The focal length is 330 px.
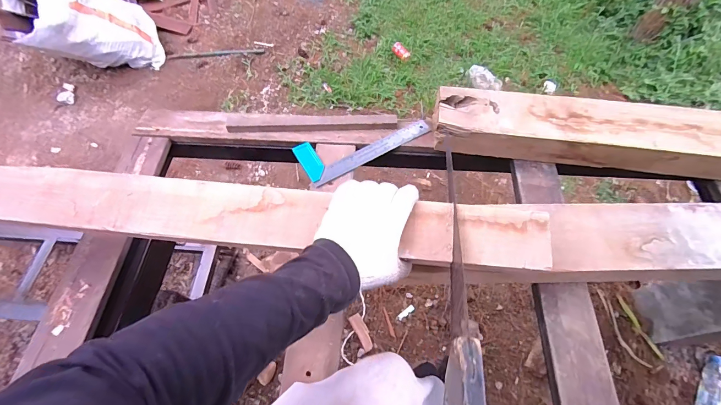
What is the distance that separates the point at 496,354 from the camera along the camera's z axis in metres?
1.298

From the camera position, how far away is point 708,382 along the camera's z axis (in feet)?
4.300

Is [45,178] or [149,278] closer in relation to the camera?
[45,178]

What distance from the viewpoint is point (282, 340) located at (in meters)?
0.326

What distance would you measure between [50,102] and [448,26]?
2428 mm

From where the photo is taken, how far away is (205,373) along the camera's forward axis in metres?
0.270

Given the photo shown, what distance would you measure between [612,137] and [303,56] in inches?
69.03

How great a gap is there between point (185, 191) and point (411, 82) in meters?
1.754

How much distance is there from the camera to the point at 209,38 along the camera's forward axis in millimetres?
2105

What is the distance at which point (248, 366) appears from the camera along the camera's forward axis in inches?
12.08

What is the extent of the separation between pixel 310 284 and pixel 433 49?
2139 millimetres

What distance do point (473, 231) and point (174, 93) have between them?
1.950 m

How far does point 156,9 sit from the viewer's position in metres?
2.277

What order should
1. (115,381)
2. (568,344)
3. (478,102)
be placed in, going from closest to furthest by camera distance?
1. (115,381)
2. (568,344)
3. (478,102)

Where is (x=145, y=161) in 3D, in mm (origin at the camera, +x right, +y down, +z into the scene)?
(-484, -92, 753)

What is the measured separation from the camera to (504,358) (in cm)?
129.7

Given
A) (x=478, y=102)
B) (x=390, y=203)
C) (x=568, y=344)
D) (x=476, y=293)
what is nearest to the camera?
(x=390, y=203)

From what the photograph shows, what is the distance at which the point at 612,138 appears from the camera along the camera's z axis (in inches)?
26.52

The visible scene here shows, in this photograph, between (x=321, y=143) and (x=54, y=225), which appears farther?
(x=321, y=143)

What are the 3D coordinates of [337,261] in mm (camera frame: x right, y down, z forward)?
(-25, 63, 360)

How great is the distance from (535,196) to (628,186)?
152.9 centimetres

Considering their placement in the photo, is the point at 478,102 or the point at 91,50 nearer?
the point at 478,102

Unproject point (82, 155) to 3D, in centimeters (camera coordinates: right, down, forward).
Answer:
(-139.1, -23.6, 167.6)
